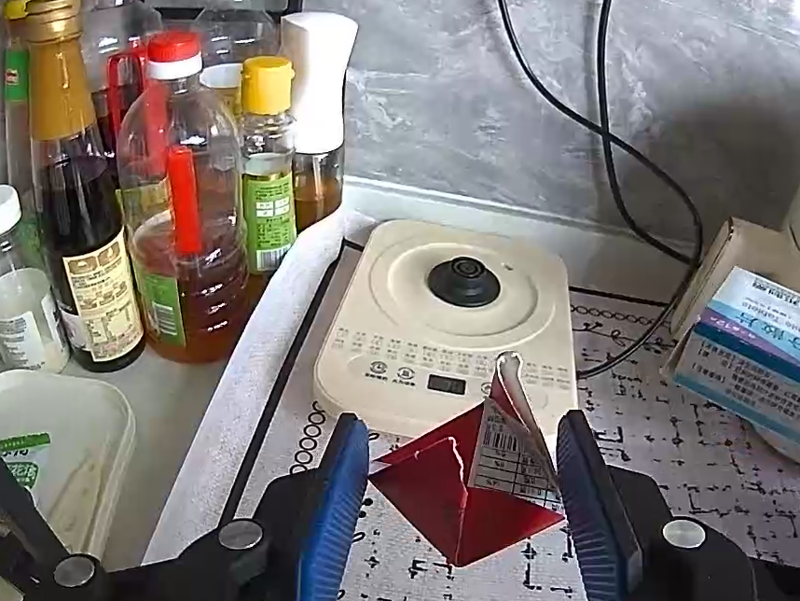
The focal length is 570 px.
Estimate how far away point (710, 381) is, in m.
0.15
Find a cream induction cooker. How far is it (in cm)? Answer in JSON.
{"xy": [435, 302], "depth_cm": 42.7}
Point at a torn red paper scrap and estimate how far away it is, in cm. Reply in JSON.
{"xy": [476, 483], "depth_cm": 12.6}
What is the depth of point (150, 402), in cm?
33.9
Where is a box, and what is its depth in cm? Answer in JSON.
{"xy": [766, 353], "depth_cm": 13.8}
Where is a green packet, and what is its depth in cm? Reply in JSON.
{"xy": [26, 454], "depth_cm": 24.6}
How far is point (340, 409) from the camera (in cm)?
33.3
